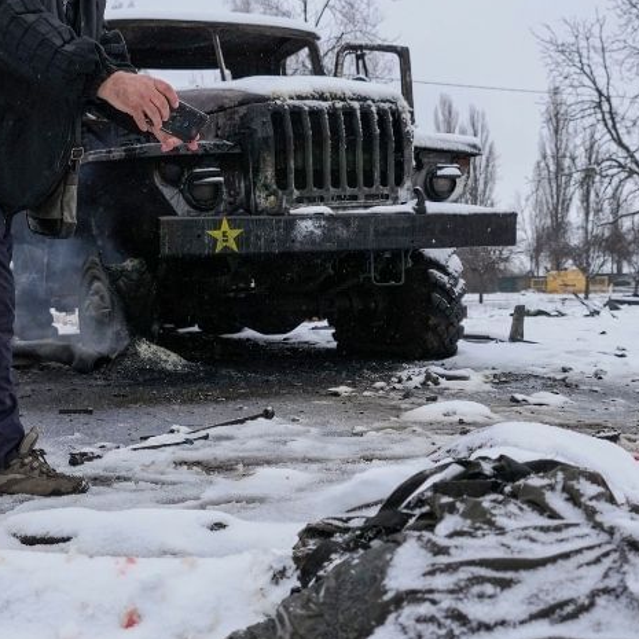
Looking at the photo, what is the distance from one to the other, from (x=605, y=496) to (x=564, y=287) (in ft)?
104

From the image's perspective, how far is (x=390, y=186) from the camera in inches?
212

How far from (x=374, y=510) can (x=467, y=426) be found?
1.95 meters

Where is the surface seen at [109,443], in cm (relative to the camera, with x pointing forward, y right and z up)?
(345, -77, -45)

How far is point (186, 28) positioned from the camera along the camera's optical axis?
20.6ft

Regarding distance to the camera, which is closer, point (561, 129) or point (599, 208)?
point (599, 208)

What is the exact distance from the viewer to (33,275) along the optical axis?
6.43m

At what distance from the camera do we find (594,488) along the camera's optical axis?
4.33 ft

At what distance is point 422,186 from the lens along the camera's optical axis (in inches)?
228

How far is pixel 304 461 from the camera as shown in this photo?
9.80ft

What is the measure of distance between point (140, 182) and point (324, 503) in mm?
3143

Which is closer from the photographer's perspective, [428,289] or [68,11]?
[68,11]

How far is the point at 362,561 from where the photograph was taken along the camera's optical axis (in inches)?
48.0

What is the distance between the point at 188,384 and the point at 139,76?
2.91 metres

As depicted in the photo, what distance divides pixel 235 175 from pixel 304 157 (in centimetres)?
38

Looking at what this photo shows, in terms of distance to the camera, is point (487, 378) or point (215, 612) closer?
point (215, 612)

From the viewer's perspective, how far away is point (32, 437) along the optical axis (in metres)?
2.73

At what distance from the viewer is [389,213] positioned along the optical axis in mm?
5121

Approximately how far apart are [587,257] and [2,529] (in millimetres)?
27359

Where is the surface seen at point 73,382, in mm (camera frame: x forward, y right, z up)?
(5342, -1379, -361)

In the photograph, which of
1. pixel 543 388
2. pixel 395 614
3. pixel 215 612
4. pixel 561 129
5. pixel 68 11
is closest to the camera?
pixel 395 614

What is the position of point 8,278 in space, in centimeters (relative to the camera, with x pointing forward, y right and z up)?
(272, -88, 11)

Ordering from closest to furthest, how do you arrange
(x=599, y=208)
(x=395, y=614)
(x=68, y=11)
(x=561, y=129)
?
(x=395, y=614)
(x=68, y=11)
(x=599, y=208)
(x=561, y=129)
